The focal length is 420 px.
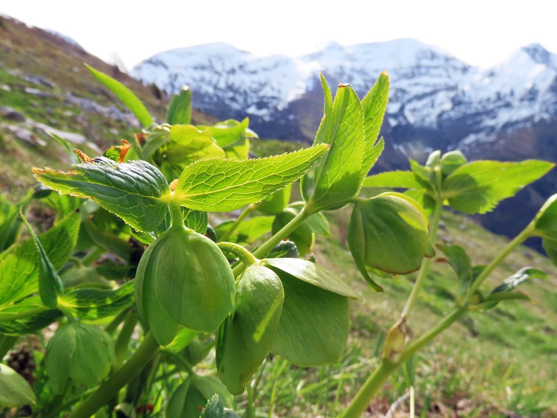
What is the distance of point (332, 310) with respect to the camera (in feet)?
0.89

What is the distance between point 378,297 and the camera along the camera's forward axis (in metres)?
3.76

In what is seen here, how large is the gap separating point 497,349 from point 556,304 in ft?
18.5

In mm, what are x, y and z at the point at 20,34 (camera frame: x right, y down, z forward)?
(-7389, -5013, 12609)

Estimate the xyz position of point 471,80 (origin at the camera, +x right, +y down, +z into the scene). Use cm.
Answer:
(2636, -1746, 5618)

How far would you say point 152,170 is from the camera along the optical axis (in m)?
0.24

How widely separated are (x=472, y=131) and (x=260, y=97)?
81.4 ft

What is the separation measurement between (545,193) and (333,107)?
41.2 metres

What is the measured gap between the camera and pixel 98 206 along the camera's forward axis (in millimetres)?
473

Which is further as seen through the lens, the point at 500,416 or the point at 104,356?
the point at 500,416

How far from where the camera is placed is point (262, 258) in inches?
12.8

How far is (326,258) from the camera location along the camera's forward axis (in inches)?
167

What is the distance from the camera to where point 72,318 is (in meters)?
0.38

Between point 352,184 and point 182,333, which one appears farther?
point 182,333

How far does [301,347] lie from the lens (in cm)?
26

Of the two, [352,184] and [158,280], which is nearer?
[158,280]

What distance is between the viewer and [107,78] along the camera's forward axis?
0.49 meters

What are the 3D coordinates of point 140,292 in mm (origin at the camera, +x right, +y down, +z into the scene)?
(-80, 49, 249)

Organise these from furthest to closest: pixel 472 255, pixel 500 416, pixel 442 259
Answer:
pixel 472 255 → pixel 500 416 → pixel 442 259

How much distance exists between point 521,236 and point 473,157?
42693 mm

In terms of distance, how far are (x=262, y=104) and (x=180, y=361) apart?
159 ft

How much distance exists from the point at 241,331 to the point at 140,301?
6cm

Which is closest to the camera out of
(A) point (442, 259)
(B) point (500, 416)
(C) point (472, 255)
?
(A) point (442, 259)
